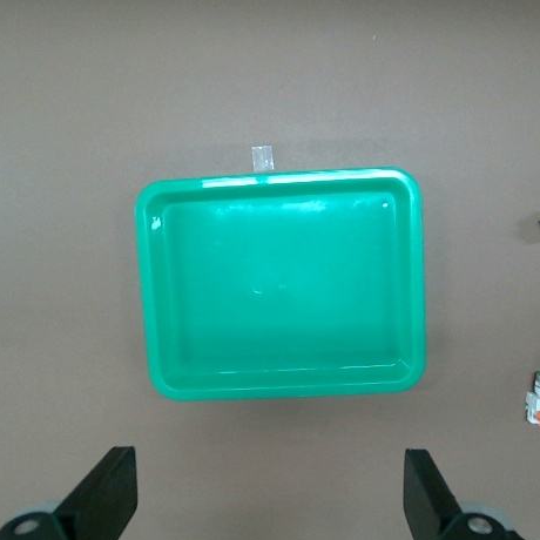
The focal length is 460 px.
distance from fingertips to the green tray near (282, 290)?
A: 10.8 inches
B: 15.9 inches
=> B: 15.9 inches
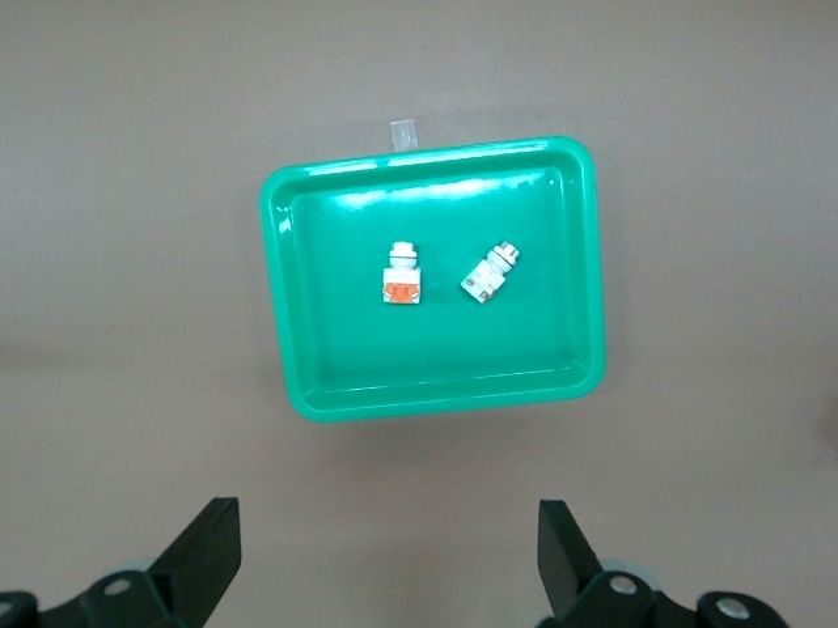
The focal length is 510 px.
distance from fingertips to the green tray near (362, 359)?
A: 15.5 inches
B: 5.5 inches
C: 9.2 inches
D: 26.2 inches
=> A: 15.5 inches
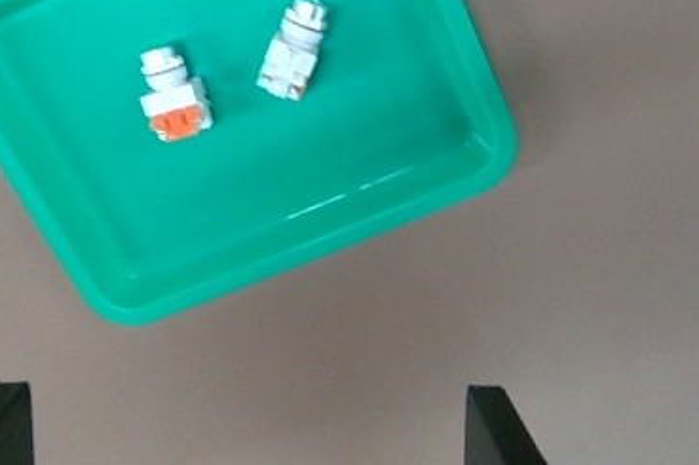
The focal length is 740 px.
distance from fingertips to the green tray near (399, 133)?
A: 27.7 inches
B: 14.3 inches
C: 7.4 inches
D: 53.6 inches
=> B: 14.3 inches
